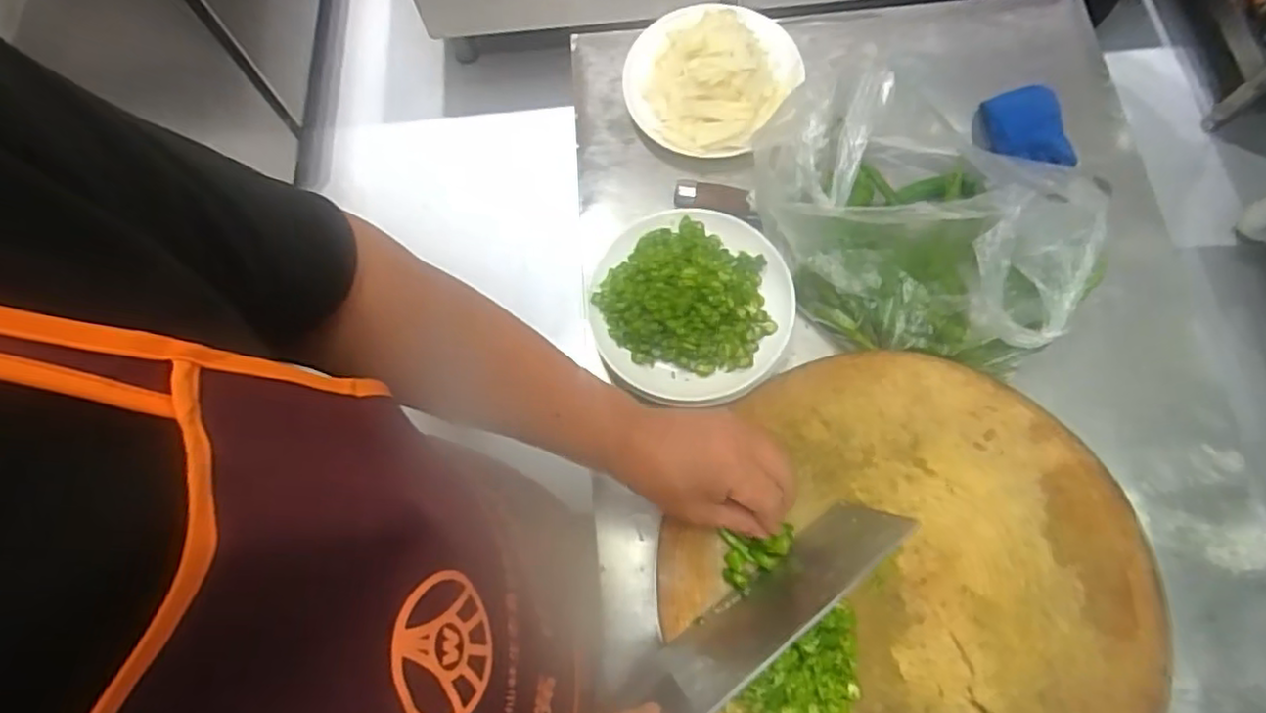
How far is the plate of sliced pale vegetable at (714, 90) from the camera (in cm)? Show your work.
Opposite edges: (622, 76), (805, 76)
Actual size ≈ 19.6 cm
Size in pixels = 805 - 622 = 183 px
Focal length ≈ 670 px
Distance from the camera = focal length * actual size / size in pixels = 670 * 19.6 / 183 = 71.8 cm
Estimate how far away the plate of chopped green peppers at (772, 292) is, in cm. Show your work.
Opposite edges: (587, 307), (796, 307)
Actual size ≈ 19.7 cm
Size in pixels = 796 - 587 = 209 px
Distance from the camera = focal length * actual size / size in pixels = 670 * 19.7 / 209 = 63.2 cm
